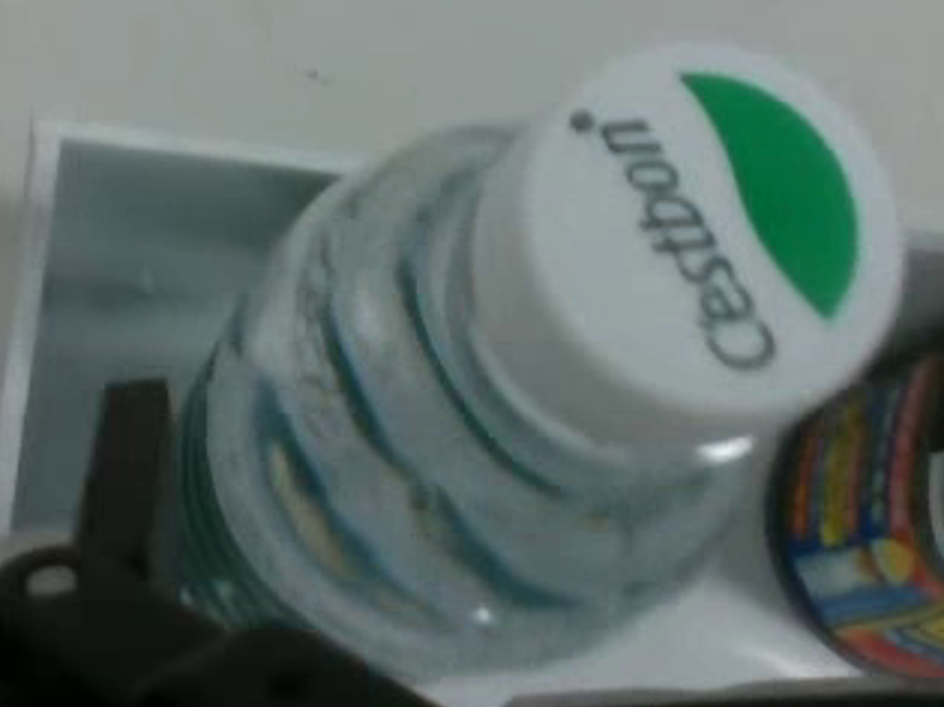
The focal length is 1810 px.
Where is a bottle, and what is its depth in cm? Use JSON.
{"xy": [489, 393], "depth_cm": 15.4}
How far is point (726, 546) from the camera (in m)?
0.325
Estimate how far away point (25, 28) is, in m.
0.340
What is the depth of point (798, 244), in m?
0.140
